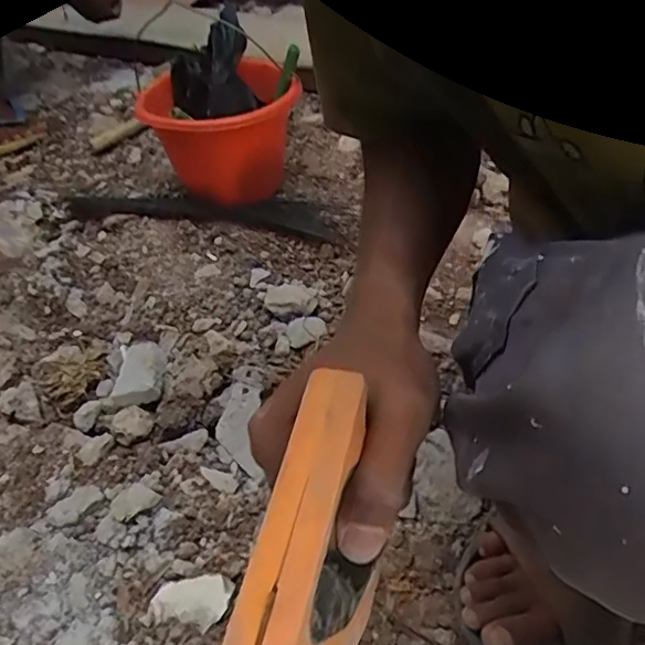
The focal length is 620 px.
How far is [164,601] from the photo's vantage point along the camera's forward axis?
53.1 cm

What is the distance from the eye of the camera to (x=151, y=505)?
611 millimetres

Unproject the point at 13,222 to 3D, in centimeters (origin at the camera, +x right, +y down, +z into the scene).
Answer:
(-49.7, -16.1, 99.2)

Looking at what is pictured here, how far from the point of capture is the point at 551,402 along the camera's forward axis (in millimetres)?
176

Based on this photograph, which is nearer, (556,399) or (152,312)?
(556,399)

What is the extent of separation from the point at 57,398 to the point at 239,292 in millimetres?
276

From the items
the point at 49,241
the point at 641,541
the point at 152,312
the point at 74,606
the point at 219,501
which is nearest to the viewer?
the point at 641,541

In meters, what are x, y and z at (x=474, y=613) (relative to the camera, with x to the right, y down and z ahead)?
(0.118, 0.226, 0.478)

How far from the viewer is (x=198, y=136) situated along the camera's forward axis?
87.5 centimetres

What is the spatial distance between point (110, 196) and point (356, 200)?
426mm

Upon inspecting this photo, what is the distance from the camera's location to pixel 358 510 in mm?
220

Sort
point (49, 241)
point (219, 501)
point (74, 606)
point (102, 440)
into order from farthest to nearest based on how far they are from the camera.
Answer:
point (49, 241) → point (102, 440) → point (219, 501) → point (74, 606)

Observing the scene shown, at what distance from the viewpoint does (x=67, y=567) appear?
1.857 feet

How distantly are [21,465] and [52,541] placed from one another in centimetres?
11.0

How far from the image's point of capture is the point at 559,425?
6.82 inches

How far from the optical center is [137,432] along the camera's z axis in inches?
26.83

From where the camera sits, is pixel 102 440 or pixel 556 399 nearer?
pixel 556 399

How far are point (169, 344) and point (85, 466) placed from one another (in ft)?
0.667

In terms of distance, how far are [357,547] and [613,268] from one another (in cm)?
12.9

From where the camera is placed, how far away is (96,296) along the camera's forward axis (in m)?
0.869

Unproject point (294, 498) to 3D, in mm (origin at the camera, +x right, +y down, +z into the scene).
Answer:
(-9, 59, 205)

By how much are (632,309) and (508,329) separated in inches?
2.43

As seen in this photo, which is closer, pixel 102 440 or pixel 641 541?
pixel 641 541
